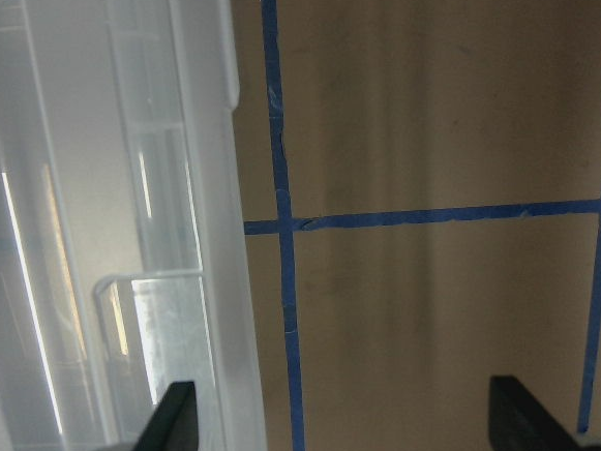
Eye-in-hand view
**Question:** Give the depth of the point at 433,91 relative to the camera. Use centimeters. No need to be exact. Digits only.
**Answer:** 33

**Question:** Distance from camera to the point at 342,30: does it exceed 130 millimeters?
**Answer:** yes

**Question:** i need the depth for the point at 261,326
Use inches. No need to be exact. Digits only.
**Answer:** 15

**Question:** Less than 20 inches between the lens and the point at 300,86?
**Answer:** yes

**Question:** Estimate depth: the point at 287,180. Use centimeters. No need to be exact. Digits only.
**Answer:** 34

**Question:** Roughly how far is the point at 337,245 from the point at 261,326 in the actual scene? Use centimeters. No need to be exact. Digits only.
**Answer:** 9

